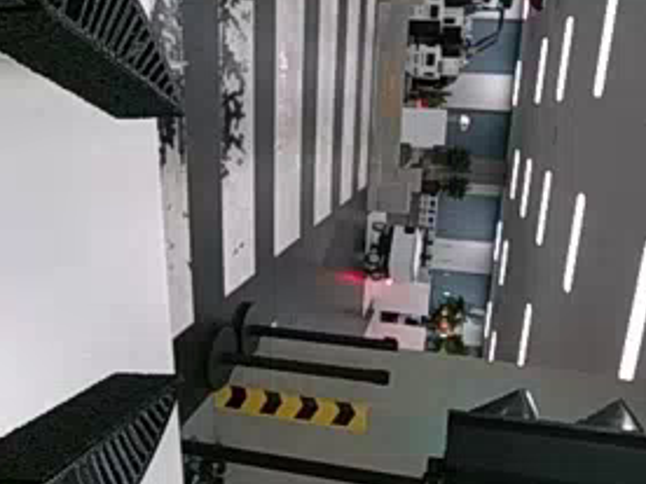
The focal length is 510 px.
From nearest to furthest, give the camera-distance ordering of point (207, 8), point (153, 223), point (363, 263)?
1. point (153, 223)
2. point (207, 8)
3. point (363, 263)

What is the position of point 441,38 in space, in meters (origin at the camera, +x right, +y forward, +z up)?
(2.060, 8.671, 3.541)

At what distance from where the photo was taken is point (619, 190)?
469.3 centimetres

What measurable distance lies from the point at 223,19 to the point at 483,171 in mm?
9661

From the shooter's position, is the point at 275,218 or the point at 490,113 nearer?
the point at 275,218

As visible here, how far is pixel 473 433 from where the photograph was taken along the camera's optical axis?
1.668 metres

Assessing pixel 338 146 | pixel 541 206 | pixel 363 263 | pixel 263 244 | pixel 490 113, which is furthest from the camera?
pixel 490 113

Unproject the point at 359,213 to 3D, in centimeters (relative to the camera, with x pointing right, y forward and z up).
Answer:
(45.5, 620.5, 34.4)

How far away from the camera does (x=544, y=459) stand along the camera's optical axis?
5.233 ft

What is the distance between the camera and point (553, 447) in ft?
5.242

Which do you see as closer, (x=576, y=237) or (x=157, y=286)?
(x=157, y=286)

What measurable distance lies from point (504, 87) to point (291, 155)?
28.877 ft

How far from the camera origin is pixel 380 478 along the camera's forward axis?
1.659 m

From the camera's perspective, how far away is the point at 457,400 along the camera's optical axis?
2.652 m

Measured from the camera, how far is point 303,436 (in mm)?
2632

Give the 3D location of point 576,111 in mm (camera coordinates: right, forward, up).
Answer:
(3496, 6715, 1810)

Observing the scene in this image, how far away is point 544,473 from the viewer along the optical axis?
1585 millimetres

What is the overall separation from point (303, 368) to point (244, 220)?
883mm

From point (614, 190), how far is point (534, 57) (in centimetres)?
624.6

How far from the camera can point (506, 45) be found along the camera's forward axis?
10.632 metres

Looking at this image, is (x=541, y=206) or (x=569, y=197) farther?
(x=541, y=206)

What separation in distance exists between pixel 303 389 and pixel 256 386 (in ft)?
0.816

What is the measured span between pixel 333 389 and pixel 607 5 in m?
5.535
